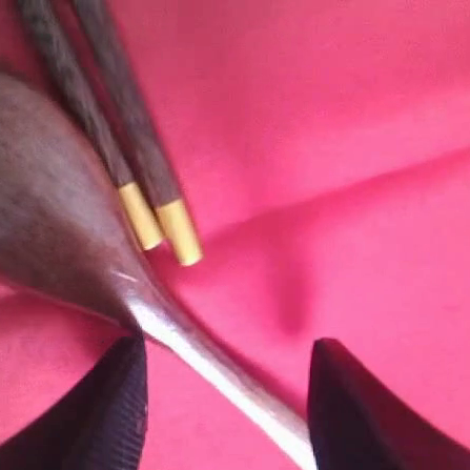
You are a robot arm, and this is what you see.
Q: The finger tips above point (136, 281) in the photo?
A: no
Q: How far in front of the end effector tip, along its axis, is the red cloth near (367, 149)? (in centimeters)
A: 2.8
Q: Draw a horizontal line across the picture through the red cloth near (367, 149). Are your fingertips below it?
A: yes
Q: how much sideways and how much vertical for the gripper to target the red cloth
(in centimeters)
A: right: 3.4, up: 4.7
